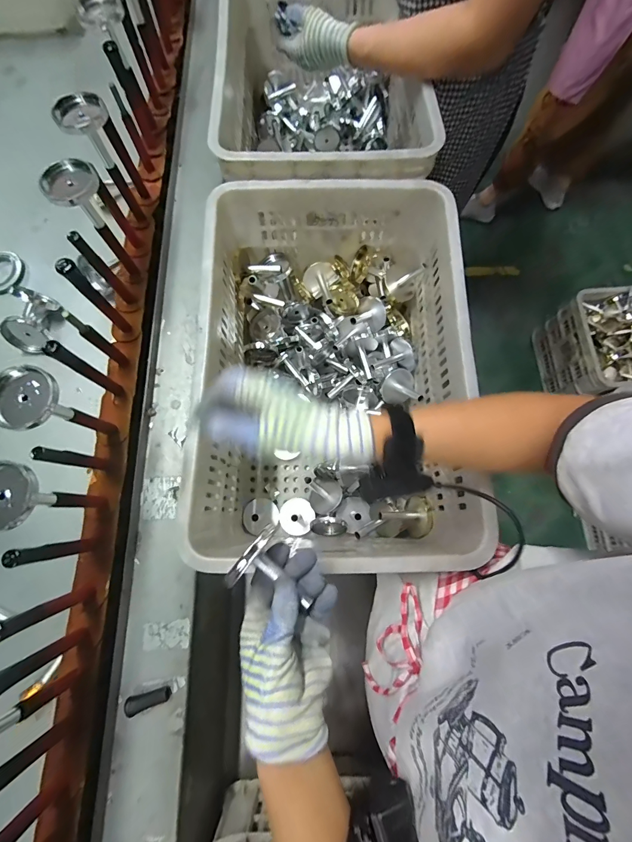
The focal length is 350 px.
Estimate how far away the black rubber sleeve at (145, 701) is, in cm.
44.9
